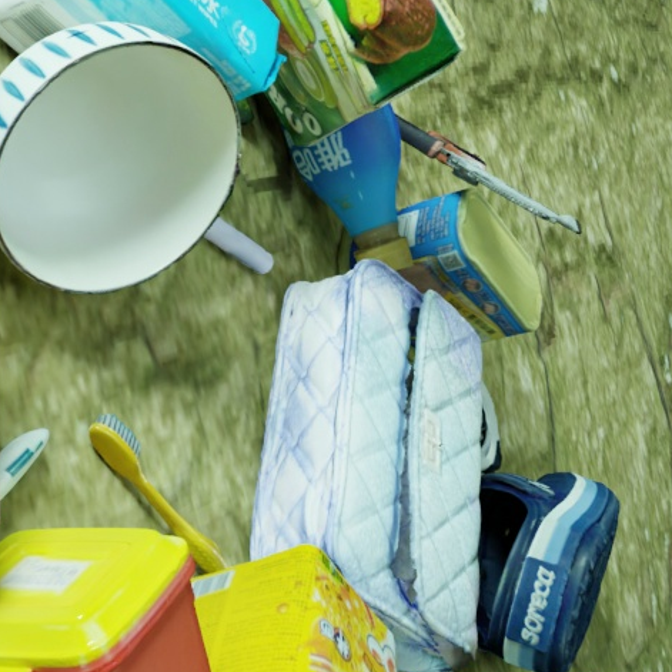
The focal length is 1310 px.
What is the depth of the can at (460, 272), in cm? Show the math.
Opposite edges: (426, 199), (530, 333)
Physical size ≈ 10.2 cm
Size in pixels = √((530 − 426)² + (333 − 199)²) = 170 px
Distance from the camera = focal length × physical size ÷ size in pixels = 1310 × 10.2 ÷ 170 = 78.6 cm
